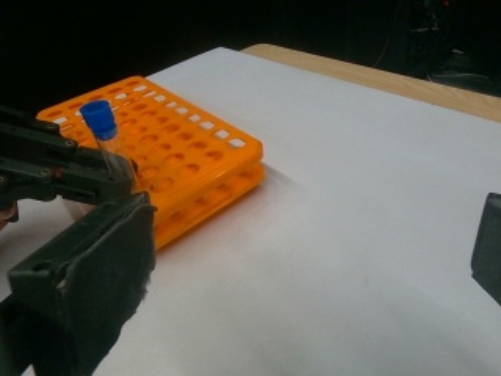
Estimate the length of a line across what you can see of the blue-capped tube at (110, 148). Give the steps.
Physical size ~ 4.7 cm
Edges: (92, 102), (122, 176)
Size in pixels = sqrt((122 - 92)**2 + (176 - 102)**2) = 80 px
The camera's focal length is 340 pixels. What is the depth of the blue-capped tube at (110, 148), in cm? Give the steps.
Distance = focal length * physical size / size in pixels = 340 * 4.7 / 80 = 20.0 cm
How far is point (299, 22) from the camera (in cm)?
150.5
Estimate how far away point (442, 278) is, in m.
0.219
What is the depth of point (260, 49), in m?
0.645
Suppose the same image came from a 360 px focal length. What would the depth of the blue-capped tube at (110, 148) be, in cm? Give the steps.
Distance = focal length * physical size / size in pixels = 360 * 4.7 / 80 = 21.1 cm
